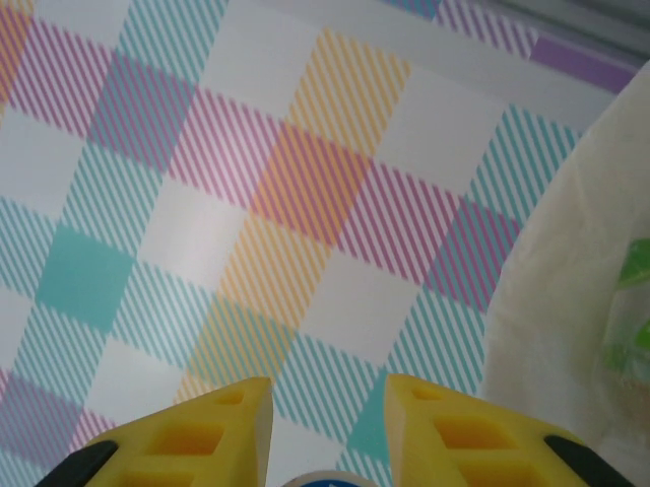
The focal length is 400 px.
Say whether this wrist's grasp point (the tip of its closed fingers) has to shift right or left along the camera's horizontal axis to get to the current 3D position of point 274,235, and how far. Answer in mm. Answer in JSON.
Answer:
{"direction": "left", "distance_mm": 44}

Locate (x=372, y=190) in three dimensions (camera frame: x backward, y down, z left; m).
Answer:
(-0.361, -0.049, -0.047)

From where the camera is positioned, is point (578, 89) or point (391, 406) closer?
point (391, 406)

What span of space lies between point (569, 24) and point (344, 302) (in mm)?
292

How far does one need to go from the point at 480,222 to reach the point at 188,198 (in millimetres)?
271

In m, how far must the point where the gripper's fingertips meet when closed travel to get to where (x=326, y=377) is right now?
0.31

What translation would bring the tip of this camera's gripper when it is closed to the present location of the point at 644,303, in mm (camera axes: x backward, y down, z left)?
(-133, -1, -184)

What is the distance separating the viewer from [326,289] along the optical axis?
0.38m

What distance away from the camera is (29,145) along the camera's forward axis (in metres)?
0.39

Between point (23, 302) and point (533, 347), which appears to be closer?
point (533, 347)

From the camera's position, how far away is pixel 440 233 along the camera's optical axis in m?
0.36

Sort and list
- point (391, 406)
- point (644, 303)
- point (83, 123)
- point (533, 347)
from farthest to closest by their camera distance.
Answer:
point (83, 123)
point (533, 347)
point (644, 303)
point (391, 406)

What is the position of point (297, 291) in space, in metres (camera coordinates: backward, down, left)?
(-0.378, 0.044, 0.022)

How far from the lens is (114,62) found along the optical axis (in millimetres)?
373

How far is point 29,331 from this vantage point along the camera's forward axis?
0.41 metres

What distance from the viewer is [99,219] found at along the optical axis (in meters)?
0.39

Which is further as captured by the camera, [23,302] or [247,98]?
[23,302]

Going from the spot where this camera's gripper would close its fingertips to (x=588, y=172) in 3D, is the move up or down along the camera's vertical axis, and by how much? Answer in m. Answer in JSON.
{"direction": "up", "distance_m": 0.085}

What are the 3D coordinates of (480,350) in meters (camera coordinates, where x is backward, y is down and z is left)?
(-0.365, 0.097, -0.148)

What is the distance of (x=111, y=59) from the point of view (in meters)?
0.37

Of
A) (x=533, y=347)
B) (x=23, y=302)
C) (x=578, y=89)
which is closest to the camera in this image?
(x=533, y=347)

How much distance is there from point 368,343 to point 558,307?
6.39 inches

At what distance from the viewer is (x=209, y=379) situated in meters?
0.40

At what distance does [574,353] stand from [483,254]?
4.34 inches

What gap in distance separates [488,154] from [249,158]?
0.700 ft

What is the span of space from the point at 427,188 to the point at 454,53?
0.12 m

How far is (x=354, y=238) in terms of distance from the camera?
367 mm
